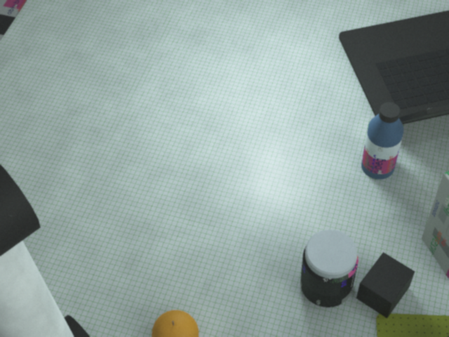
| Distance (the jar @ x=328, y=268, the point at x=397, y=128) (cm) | 25.9 |
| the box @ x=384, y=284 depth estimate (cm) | 108.7 |
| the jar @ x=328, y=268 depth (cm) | 104.8 |
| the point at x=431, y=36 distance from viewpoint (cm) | 142.1 |
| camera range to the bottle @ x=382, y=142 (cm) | 117.7 |
